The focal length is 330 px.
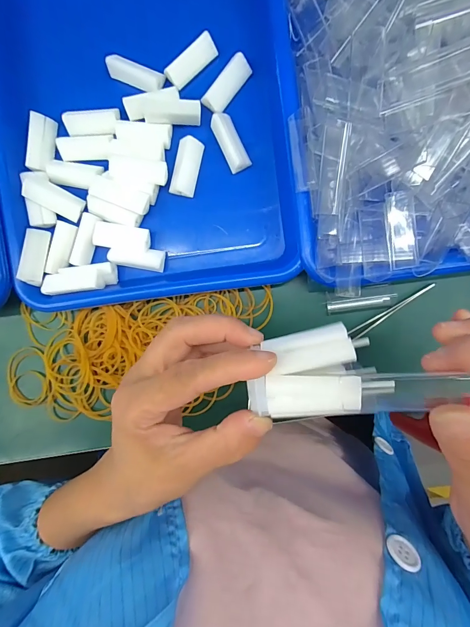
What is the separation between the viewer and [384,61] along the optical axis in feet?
0.708

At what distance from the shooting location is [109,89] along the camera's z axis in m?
0.338

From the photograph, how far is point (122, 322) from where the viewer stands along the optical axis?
0.913 feet

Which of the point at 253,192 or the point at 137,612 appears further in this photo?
the point at 253,192

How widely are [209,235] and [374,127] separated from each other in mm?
144

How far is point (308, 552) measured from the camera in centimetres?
19.3

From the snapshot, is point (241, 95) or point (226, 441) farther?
point (241, 95)

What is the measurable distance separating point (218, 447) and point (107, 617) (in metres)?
0.095

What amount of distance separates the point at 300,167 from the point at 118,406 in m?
0.207

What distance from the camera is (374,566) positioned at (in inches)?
7.43

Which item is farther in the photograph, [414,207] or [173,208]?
[173,208]

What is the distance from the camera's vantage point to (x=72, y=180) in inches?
11.12

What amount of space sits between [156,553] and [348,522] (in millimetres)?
120

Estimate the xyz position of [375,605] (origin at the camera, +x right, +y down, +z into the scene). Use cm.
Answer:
(7.4, 15.4, 17.4)

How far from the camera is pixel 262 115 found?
0.285m

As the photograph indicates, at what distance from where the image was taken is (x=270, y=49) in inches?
10.09

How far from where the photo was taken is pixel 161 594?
0.559ft

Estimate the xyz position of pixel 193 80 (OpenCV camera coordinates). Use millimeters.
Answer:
(-35, -199, 281)

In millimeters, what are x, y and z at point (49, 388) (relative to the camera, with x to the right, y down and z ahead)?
(-169, 68, 301)

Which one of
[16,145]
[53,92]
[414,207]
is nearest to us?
[414,207]

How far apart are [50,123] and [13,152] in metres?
0.040

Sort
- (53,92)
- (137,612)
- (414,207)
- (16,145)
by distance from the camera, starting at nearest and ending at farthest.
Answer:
1. (137,612)
2. (414,207)
3. (16,145)
4. (53,92)

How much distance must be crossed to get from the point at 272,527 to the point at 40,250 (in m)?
0.274
